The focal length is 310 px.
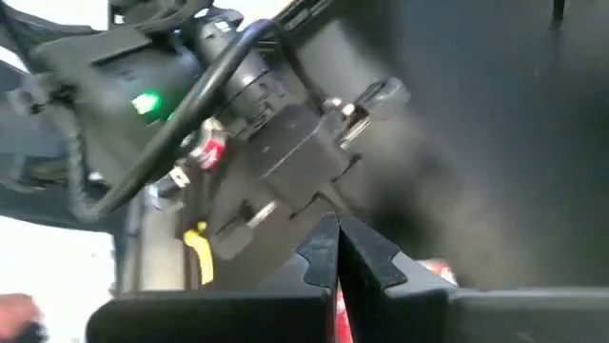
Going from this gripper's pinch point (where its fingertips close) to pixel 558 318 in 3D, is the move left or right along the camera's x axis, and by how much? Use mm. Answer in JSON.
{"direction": "right", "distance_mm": 17}

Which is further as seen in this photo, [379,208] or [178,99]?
[379,208]

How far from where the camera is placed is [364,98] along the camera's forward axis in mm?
223

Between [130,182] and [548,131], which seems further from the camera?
[548,131]

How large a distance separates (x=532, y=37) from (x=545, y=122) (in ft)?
0.29

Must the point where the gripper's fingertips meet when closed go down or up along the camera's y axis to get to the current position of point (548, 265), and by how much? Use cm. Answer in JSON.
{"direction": "down", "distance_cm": 4.6}

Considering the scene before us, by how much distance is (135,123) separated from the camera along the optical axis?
14.6 centimetres

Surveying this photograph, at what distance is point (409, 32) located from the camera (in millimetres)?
361

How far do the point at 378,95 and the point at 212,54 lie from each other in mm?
113

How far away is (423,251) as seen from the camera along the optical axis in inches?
10.15

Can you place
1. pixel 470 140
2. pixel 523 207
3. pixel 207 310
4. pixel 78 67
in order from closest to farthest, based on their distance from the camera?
1. pixel 207 310
2. pixel 78 67
3. pixel 523 207
4. pixel 470 140

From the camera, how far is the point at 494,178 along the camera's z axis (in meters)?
0.25

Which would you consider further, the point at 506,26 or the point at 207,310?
the point at 506,26

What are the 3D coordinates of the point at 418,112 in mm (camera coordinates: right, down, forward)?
(111, -60, 312)

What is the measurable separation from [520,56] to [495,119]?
0.07m

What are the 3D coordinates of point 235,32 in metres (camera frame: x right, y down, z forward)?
(-0.047, -0.090, 0.199)

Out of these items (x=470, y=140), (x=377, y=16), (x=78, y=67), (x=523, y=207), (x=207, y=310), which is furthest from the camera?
(x=377, y=16)

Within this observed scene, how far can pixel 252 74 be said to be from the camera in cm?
19.7

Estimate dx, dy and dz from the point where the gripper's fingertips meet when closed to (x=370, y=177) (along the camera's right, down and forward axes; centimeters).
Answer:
(5.2, -1.2, 20.5)

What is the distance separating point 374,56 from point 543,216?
0.818ft

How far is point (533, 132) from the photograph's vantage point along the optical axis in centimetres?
24.7

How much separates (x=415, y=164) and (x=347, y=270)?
8.99 inches

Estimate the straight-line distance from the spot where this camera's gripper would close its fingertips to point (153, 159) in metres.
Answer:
0.10

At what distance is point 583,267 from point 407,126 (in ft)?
0.58

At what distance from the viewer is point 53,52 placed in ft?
0.46

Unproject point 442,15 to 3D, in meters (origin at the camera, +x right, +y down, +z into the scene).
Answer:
(0.151, -0.176, 0.345)

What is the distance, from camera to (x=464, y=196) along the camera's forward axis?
10.09 inches
